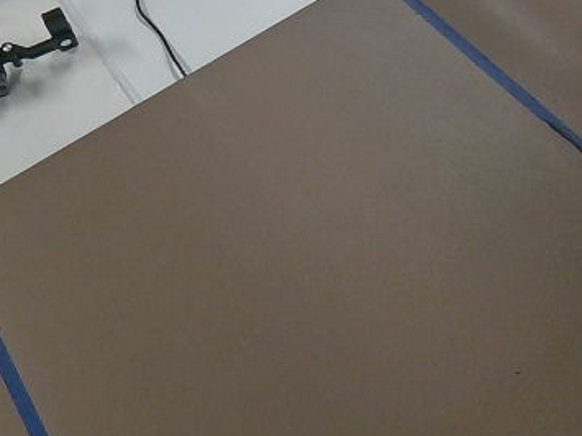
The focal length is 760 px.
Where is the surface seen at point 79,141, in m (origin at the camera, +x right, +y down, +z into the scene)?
(-0.161, -0.058, 0.572)

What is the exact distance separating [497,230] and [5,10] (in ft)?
1.847

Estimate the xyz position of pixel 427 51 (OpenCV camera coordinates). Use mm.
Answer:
(105, -129, 587)

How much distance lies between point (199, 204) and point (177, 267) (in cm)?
5.0

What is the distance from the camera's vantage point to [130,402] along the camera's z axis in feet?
1.565

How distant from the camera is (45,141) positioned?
0.699m

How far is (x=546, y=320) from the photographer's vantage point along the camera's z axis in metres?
0.481

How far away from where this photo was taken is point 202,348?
490mm

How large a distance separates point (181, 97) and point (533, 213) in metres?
0.272

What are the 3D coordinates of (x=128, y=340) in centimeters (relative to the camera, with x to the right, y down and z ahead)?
(-10.5, 7.9, 49.6)

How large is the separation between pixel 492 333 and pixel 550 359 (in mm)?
36

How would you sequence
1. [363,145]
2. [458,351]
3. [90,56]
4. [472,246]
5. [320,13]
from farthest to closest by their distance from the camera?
[90,56] > [320,13] > [363,145] > [472,246] > [458,351]

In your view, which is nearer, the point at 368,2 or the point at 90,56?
the point at 368,2

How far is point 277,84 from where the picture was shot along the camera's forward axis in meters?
0.584

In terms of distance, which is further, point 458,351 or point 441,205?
point 441,205

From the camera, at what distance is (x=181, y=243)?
52.6 centimetres

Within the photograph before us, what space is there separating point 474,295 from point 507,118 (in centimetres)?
14.1

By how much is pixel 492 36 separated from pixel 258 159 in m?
0.207

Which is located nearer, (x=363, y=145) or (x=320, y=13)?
(x=363, y=145)

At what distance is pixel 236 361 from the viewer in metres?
0.484

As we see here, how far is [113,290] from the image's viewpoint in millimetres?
513

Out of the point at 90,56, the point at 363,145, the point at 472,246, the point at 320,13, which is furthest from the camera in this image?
the point at 90,56

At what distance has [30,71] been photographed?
74.2 cm
